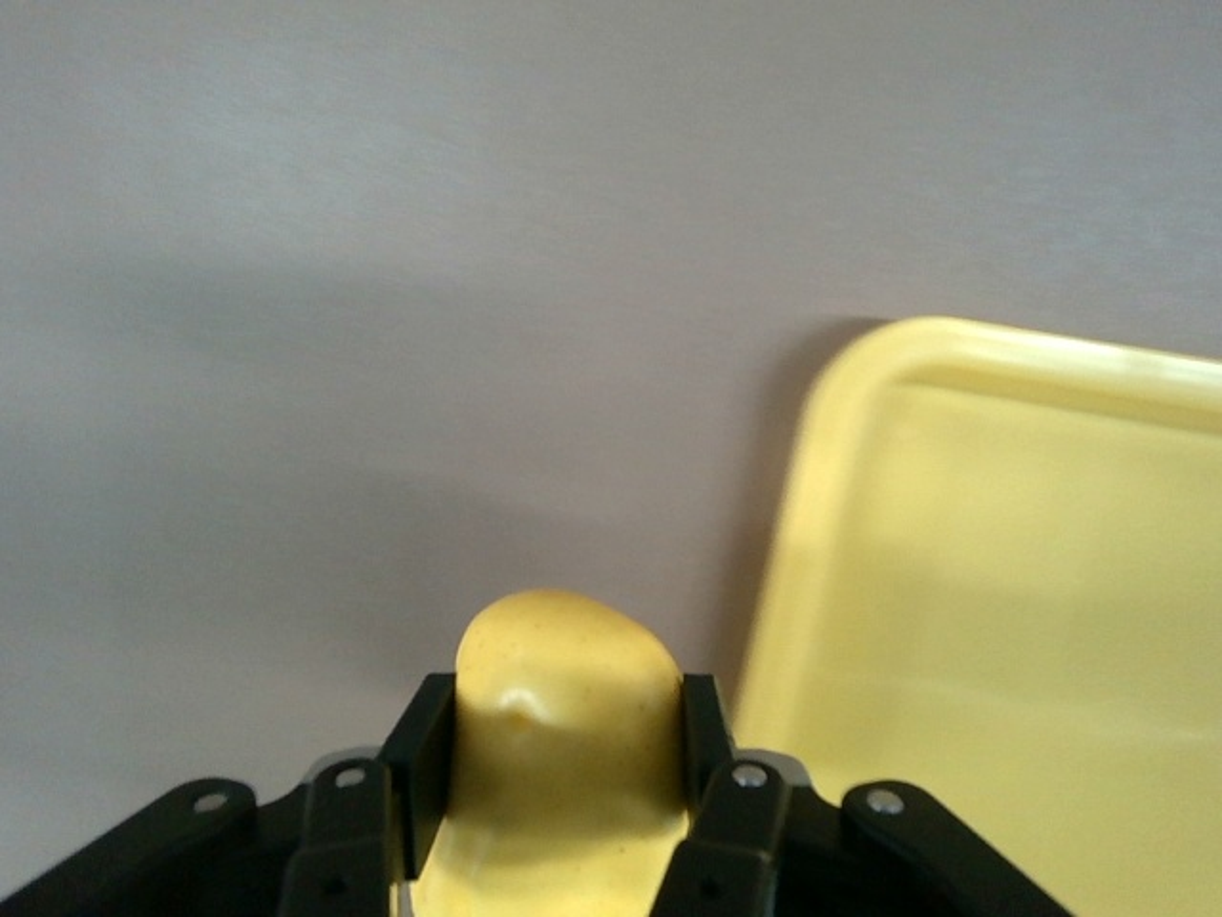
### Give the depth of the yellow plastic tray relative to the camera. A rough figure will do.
27 cm

